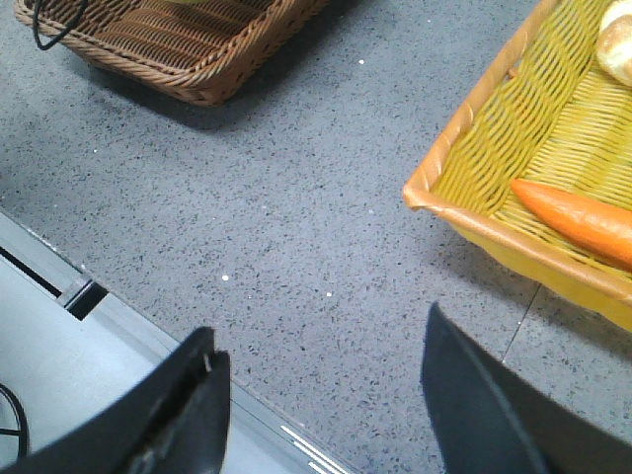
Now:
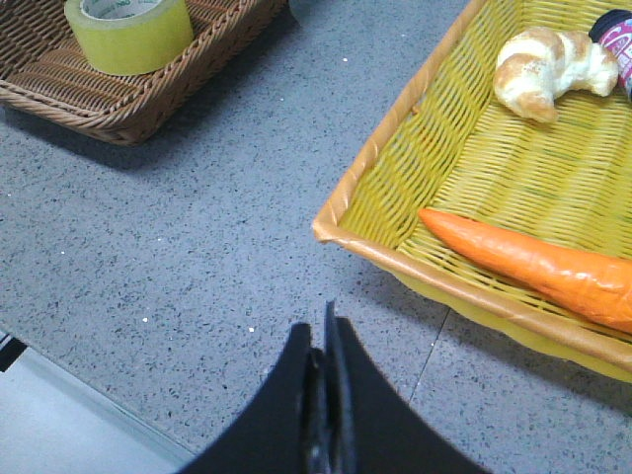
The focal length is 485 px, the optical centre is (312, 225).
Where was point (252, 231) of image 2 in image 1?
[329, 196]
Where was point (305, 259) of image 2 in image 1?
[384, 227]
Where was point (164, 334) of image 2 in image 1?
[243, 293]
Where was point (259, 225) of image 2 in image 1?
[336, 191]
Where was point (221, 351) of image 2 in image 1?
[299, 313]
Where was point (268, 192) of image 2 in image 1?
[346, 157]
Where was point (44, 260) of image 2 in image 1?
[129, 215]
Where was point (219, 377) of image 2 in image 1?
[297, 339]
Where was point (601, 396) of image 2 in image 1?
out of view
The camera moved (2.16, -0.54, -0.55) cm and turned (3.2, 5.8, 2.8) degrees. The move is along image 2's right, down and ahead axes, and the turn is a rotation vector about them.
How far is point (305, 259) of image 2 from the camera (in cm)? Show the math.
In image 1: (384, 227)
Lens distortion: small
With the camera's turn undone = (384, 227) rotated by (-3.2, -5.8, -2.8) degrees = (335, 252)
Shift in x = 335 - 305 = 30 px
Pixels from centre = 335 - 312 = 23 px
Depth = (focal length * move right - pixels from centre * move ahead) / shift = (485 * 2.16 - 23 * (-0.55)) / 30 = (1047.6 - (-12.65)) / 30 = 1060.25 / 30 = 35.3 cm
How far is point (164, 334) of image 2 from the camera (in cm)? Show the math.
In image 1: (243, 293)
Lens distortion: small
With the camera's turn undone = (243, 293) rotated by (-3.2, -5.8, -2.8) degrees = (195, 327)
Shift in x = 195 - 164 = 31 px
Pixels from centre = 195 - 312 = -117 px
Depth = (focal length * move right - pixels from centre * move ahead) / shift = (485 * 2.16 - (-117) * (-0.55)) / 31 = (1047.6 - 64.35) / 31 = 983.25 / 31 = 31.7 cm
